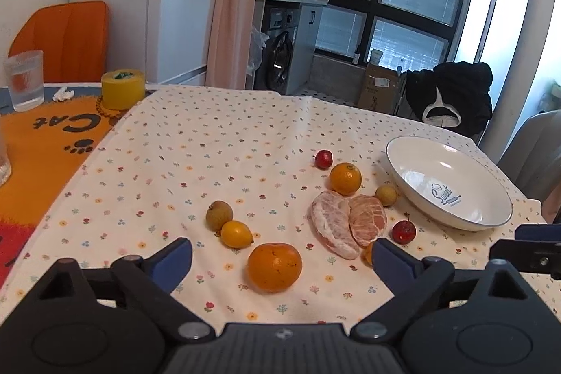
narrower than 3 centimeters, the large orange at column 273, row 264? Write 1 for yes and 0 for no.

0

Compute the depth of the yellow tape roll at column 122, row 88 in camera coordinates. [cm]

43.6 centimeters

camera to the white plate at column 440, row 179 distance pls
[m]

0.421 meters

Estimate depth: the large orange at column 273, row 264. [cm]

21.7 centimeters

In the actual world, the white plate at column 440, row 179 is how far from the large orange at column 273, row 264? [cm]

32.6 centimeters

